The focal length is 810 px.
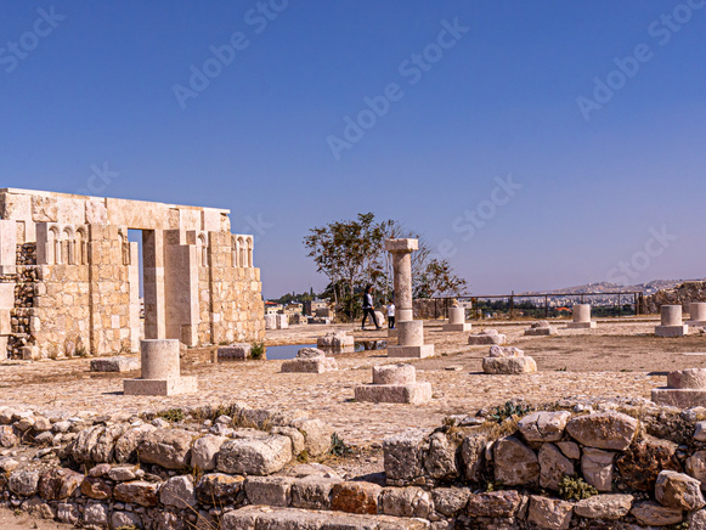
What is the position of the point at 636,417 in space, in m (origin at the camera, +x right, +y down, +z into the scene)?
(1.73, 0.94, 5.05)

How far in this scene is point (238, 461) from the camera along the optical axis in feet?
19.8

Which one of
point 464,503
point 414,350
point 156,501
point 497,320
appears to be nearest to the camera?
point 464,503

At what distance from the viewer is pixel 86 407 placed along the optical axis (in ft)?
34.4

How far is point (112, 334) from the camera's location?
70.3ft

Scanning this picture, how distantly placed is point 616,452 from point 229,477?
9.09 feet

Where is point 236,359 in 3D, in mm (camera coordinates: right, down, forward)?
(-2701, 2180, 18567)

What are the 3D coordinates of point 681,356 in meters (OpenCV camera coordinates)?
(6.13, 1.73, 15.48)

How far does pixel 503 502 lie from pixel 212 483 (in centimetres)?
219

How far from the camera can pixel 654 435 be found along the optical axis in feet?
16.3

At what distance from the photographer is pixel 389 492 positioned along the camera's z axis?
211 inches

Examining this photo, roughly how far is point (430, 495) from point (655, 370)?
9377mm

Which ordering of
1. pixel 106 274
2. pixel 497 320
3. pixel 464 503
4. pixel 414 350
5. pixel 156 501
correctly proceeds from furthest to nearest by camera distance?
pixel 497 320, pixel 106 274, pixel 414 350, pixel 156 501, pixel 464 503

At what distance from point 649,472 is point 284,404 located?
6.30 metres

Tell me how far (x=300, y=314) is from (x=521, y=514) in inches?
1412

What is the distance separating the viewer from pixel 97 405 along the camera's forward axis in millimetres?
10759

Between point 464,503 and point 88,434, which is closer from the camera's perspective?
point 464,503

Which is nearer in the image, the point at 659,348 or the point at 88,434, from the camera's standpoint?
the point at 88,434

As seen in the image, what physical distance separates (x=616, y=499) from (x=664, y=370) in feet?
30.4

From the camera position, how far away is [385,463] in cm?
562

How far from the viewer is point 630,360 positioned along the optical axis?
15.5 metres

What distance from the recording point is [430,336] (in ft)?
83.2

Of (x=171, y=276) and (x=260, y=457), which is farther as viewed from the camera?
(x=171, y=276)
